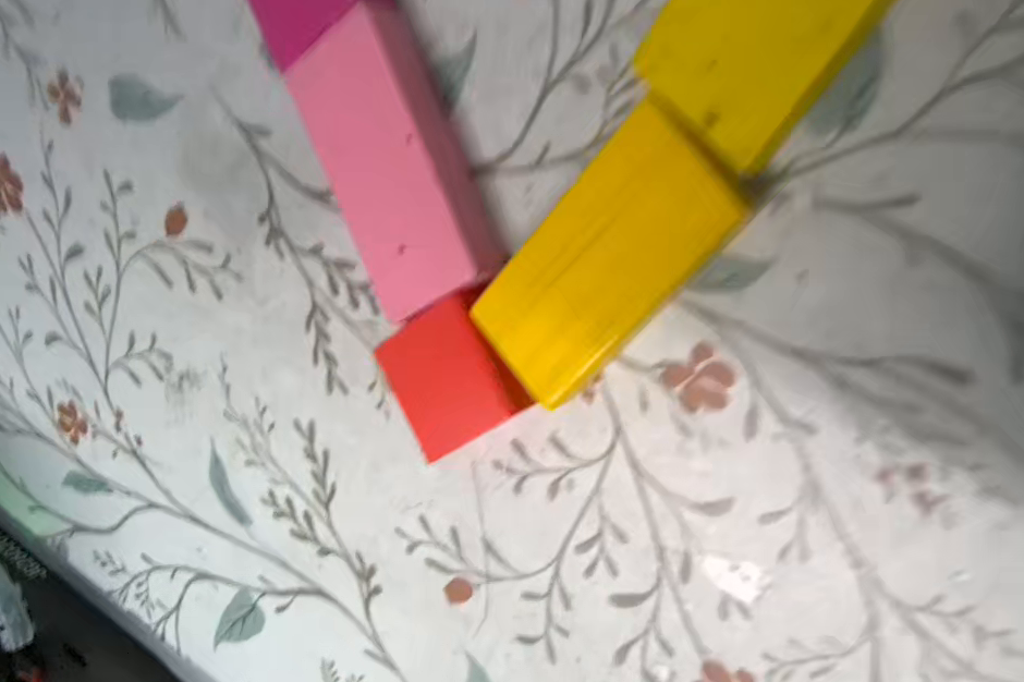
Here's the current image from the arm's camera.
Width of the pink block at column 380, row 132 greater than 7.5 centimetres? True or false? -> False
